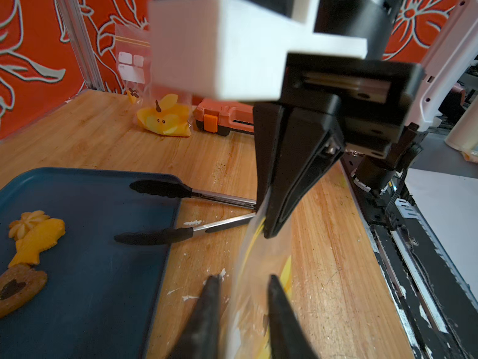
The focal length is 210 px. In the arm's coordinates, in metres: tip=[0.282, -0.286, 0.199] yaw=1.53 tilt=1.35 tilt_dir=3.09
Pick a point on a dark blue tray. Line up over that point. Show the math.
Dark blue tray: at (90, 314)
Going straight down, the gripper lands: below the picture
Offset right in the picture ≈ -0.158 m
Offset up in the picture ≈ 0.039 m
Picture right, in the arm's axes = (cos(yaw), sin(yaw)) = (cos(1.53), sin(1.53)) = (0.041, 0.999)
Picture up, in the arm's axes = (-sin(yaw), cos(yaw)) = (-0.999, 0.041)
Move = offset right * picture right + offset up * picture up = -0.158 * (0.041, 0.999) + 0.039 * (-0.999, 0.041) = (-0.045, -0.156) m
Target = tip + move = (0.282, -0.286) + (-0.045, -0.156) = (0.237, -0.442) m
Length of the move = sqrt((-0.045)^2 + (-0.156)^2) = 0.162 m
Lined up before the move (within 0.02 m)? 0.162 >= 0.02, so no
